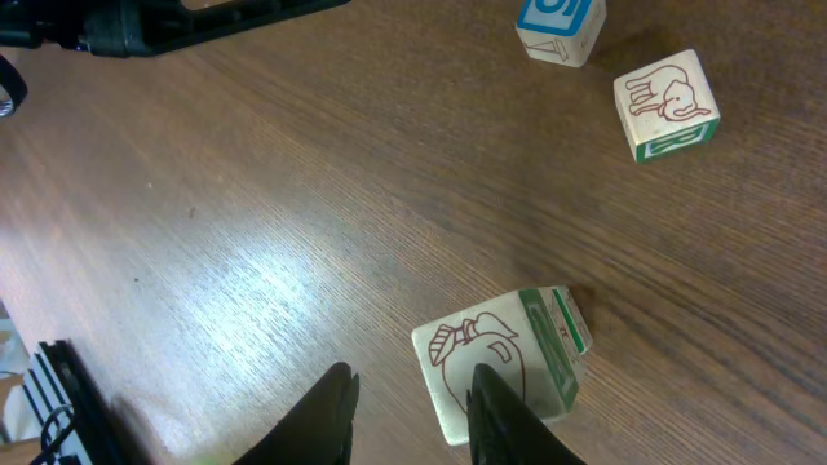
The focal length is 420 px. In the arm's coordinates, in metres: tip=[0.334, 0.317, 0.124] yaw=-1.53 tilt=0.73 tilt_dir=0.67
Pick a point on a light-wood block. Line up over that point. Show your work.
Light-wood block: pixel (521, 333)
Spot straight below the gripper: (427, 377)
Error right in the picture ~ 0.023 m
Error up in the picture ~ 0.011 m
Picture right, in the arm's axes = (cos(yaw), sin(yaw)) = (cos(-1.53), sin(-1.53)) = (0.041, -0.999)
Picture up, in the arm's axes = (-sin(yaw), cos(yaw)) = (0.999, 0.041)
Move = error right * picture right + error up * picture up = 0.023 * (0.041, -0.999) + 0.011 * (0.999, 0.041) = (0.012, -0.023) m
Target = tip + move = (0.334, 0.317) + (0.012, -0.023) = (0.346, 0.294) m
Distance to move = sqrt(0.012**2 + (-0.023)**2) = 0.026 m
Lined up already (within 0.02 m)? 0.026 >= 0.02, so no
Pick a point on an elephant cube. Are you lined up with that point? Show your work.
Elephant cube: pixel (667, 109)
Spot straight below the gripper: (427, 377)
Error right in the picture ~ 0.063 m
Error up in the picture ~ 0.093 m
Picture right, in the arm's axes = (cos(yaw), sin(yaw)) = (cos(-1.53), sin(-1.53)) = (0.041, -0.999)
Picture up, in the arm's axes = (-sin(yaw), cos(yaw)) = (0.999, 0.041)
Move = error right * picture right + error up * picture up = 0.063 * (0.041, -0.999) + 0.093 * (0.999, 0.041) = (0.095, -0.059) m
Target = tip + move = (0.334, 0.317) + (0.095, -0.059) = (0.429, 0.258) m
Distance to move = sqrt(0.095**2 + (-0.059)**2) = 0.112 m
Lined up (within 0.02 m)? 0.112 >= 0.02, so no
